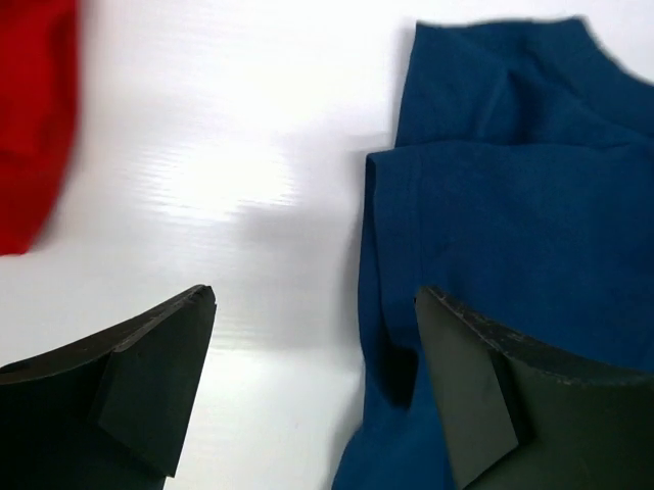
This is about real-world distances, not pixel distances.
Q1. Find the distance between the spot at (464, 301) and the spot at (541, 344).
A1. 117 mm

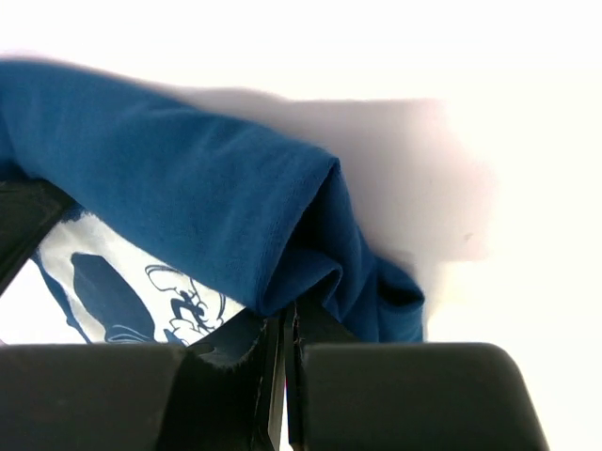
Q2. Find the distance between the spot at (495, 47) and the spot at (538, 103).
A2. 19 mm

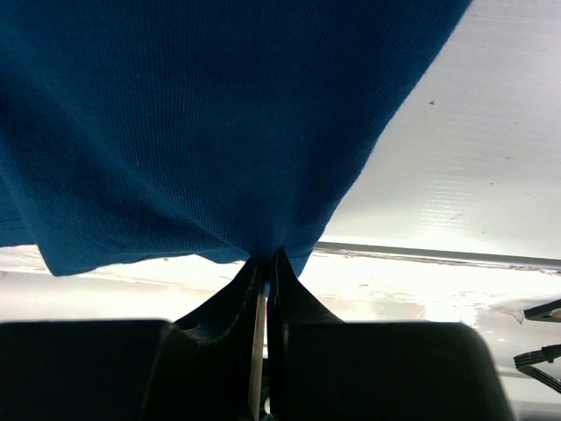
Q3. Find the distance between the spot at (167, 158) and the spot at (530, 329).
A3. 357 mm

